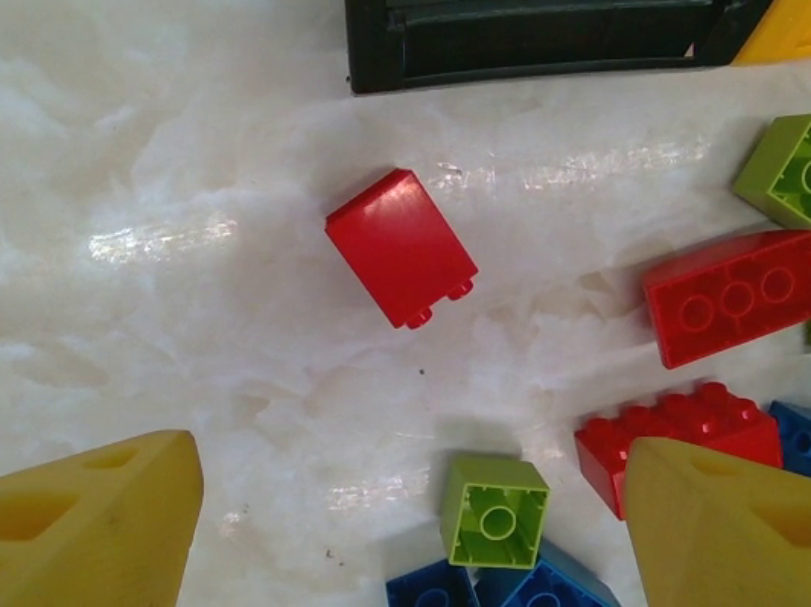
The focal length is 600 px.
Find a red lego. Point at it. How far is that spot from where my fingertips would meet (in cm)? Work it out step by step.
Where the fingertips would meet: pixel (413, 465), depth: about 9.4 cm
Red lego: pixel (396, 241), depth: about 18.1 cm
Ahead = object depth - fingertip depth = 18.1 - 9.4 = 8.7 cm
Right of the fingertips: about -0.4 cm
Down from the fingertips: about -3.6 cm
Distance = sqrt(ahead^2 + right^2 + down^2) = sqrt(8.7^2 + (-0.4)^2 + (-3.6)^2) = 9.4 cm
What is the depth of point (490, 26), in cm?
16.4
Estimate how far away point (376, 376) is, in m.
0.220
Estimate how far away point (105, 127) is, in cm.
19.4
